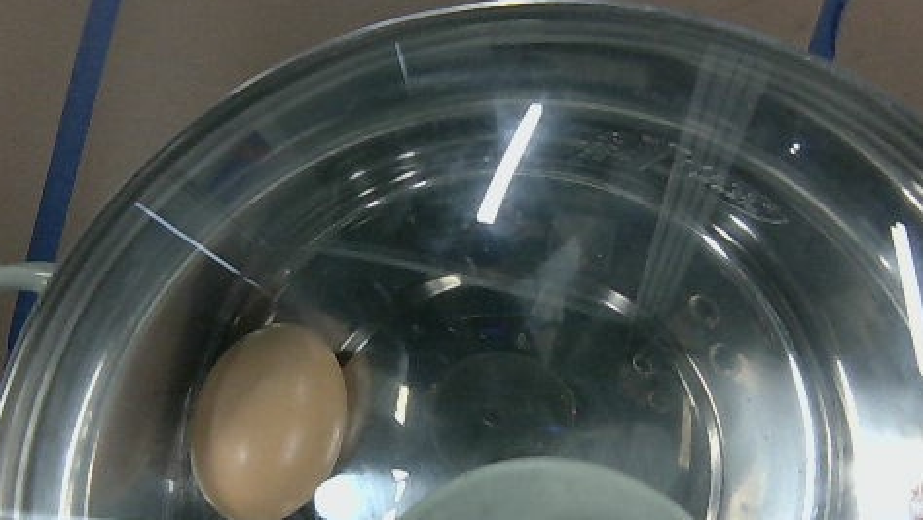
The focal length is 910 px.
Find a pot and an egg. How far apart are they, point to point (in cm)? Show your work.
Pot: pixel (629, 240), depth ≈ 26.6 cm
Egg: pixel (269, 406), depth ≈ 24.9 cm
Offset across the image ≈ 11.2 cm
Depth offset = 26.6 − 24.9 = 1.7 cm
Total distance = √(offset across the image² + depth offset²) = √(11.2² + 1.7²) = 11.3 cm
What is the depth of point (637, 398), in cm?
28.8
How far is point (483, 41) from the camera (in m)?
0.188
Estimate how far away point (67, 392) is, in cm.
19.7
